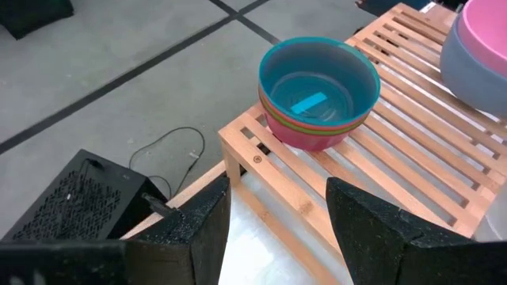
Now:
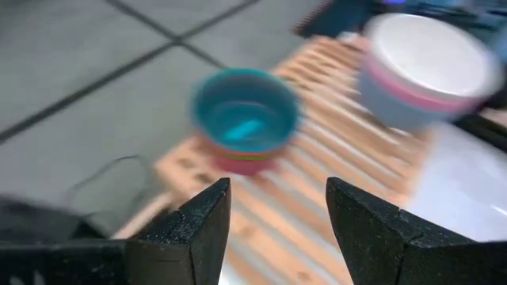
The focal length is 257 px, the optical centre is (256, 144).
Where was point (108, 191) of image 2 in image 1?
[166, 157]
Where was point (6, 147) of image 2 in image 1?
[86, 112]
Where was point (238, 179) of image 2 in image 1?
[299, 153]
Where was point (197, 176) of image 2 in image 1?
[257, 146]
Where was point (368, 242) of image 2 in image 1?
on the gripper
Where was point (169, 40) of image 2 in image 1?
[227, 14]
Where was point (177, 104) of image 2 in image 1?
[231, 80]
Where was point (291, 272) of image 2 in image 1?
hidden
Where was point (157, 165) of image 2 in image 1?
[217, 131]
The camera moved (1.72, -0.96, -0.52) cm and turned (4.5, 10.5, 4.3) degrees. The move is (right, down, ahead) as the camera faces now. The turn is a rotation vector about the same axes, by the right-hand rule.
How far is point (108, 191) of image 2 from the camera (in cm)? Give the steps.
Same point in image 1: (166, 157)
Lens distortion: small
Corrected for the turn = (166, 157) rotated by (-4.5, -10.5, -4.3) degrees = (110, 189)
Disparity in x = 110 - 108 = 2 px, too small to triangulate
Depth by eye ~ 128.2 cm
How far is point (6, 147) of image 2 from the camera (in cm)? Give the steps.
Same point in image 1: (86, 112)
Lens distortion: small
Corrected for the turn = (86, 112) rotated by (-4.5, -10.5, -4.3) degrees = (8, 146)
Disparity in x = 8 - 6 = 2 px, too small to triangulate
Depth by eye ~ 136.3 cm
